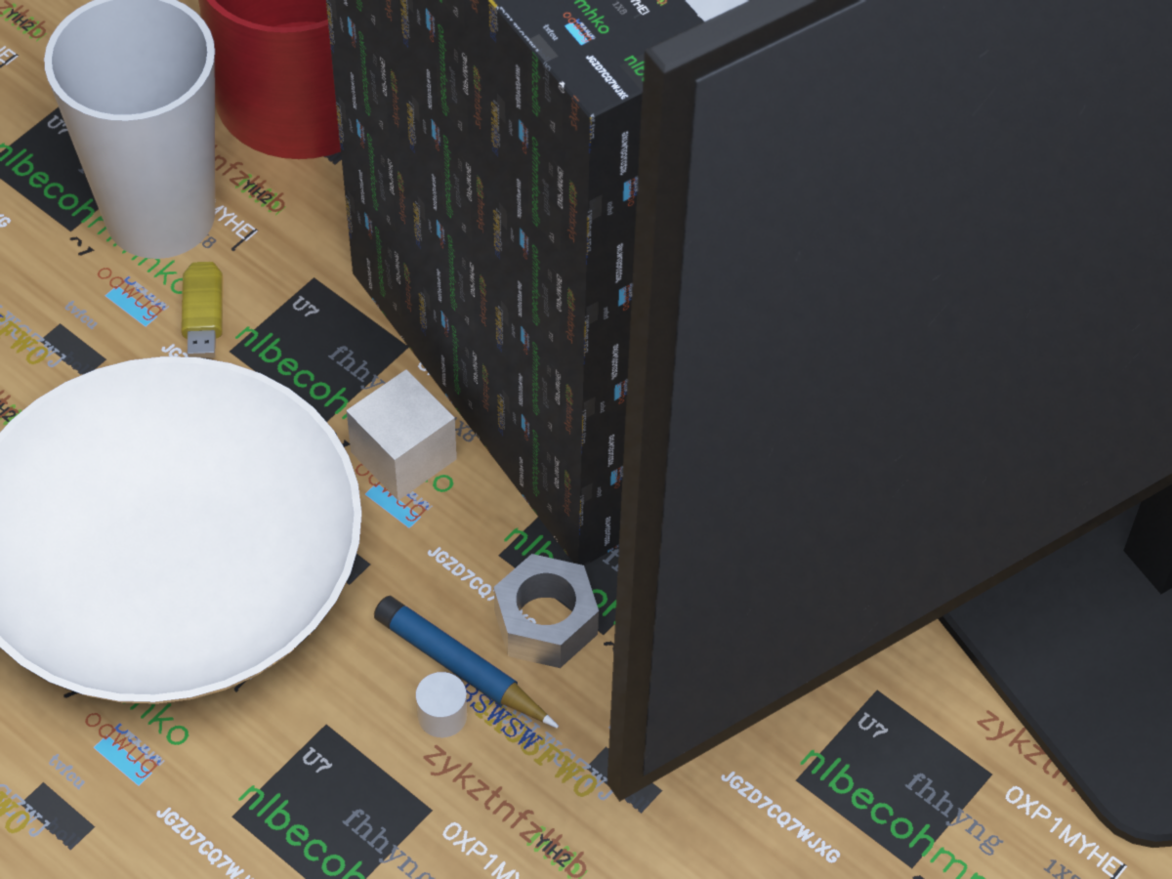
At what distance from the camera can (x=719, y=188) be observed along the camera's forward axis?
0.643 meters

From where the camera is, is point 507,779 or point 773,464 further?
point 507,779

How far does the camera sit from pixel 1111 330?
0.843 meters

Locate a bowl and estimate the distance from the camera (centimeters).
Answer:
(169,528), 112.3 centimeters

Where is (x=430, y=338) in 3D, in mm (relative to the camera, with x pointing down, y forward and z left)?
(-44, 1145, 67)

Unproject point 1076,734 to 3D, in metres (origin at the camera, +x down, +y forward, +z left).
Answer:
(0.119, 1.070, -0.198)

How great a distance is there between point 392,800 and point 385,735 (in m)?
0.029

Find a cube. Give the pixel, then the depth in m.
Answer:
(401,435), 1.117 m

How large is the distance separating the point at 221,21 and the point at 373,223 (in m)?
0.122

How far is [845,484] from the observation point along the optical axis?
32.12 inches

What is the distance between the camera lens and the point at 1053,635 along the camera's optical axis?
3.593 ft

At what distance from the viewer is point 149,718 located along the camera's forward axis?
107.9 cm

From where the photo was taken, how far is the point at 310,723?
1.079 m

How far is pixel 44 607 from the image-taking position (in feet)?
3.592

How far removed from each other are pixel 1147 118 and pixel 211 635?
499mm

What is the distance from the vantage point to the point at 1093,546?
44.04 inches

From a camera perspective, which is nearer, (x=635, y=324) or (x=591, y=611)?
(x=635, y=324)

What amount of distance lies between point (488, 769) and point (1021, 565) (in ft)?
0.793

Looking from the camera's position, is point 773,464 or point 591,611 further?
point 591,611
